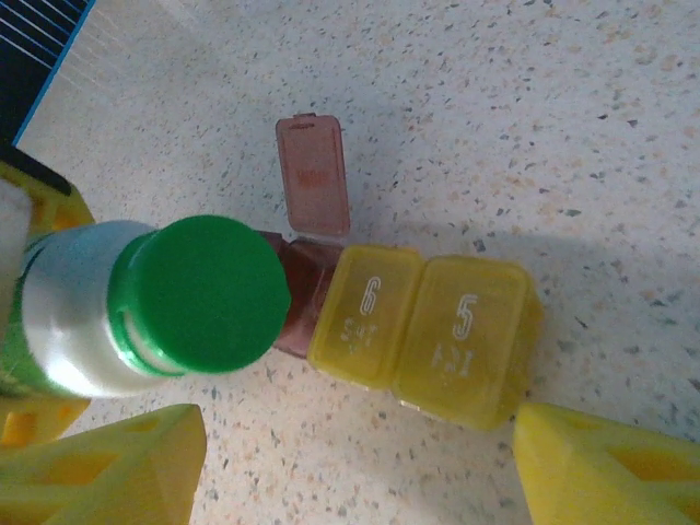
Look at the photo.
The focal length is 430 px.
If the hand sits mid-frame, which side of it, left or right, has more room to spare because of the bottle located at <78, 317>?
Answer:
right
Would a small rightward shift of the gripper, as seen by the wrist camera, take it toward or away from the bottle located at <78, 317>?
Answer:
away from
